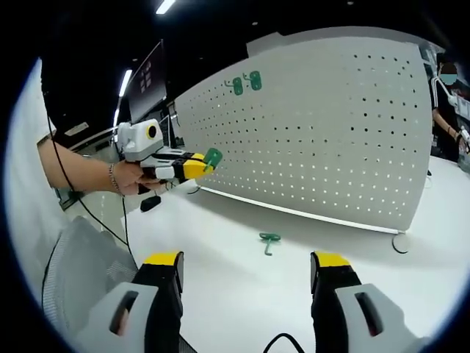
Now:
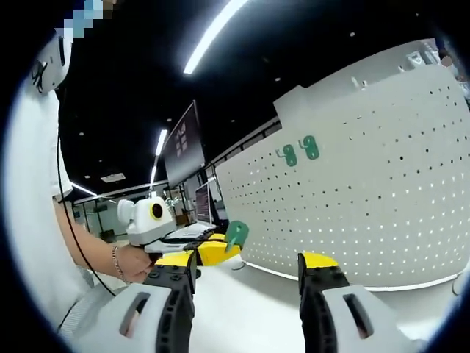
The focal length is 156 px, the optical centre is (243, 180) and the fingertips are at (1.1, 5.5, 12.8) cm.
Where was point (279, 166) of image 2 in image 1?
[228, 95]
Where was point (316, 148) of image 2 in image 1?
[260, 81]
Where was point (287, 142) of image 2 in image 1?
[237, 76]
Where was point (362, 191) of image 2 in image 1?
[309, 132]
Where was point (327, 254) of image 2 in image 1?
[276, 186]
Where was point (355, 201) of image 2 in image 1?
[303, 140]
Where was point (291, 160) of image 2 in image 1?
[238, 90]
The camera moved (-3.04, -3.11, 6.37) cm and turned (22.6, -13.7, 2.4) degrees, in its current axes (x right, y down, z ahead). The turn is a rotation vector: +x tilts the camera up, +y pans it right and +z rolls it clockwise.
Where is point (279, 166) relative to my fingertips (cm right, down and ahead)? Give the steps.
Match in image 1: (228, 95)
Lens distortion: too large to triangulate
Depth ≈ 32.9 cm
Right of the camera ≈ 7.7 cm
Down from the camera ≈ -3.1 cm
Offset = (right, down, depth) − fingertips = (7.7, -3.1, 32.9) − (1.1, 5.5, 12.8) = (6.6, -8.6, 20.1) cm
Would the fingertips close on that exact spot? no
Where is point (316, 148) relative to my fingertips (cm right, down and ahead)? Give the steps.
Match in image 1: (260, 81)
Lens distortion: too large to triangulate
Depth ≈ 25.3 cm
Right of the camera ≈ 13.1 cm
Down from the camera ≈ -5.8 cm
Offset = (right, down, depth) − fingertips = (13.1, -5.8, 25.3) − (1.1, 5.5, 12.8) = (12.0, -11.3, 12.5) cm
Would the fingertips close on that exact spot? no
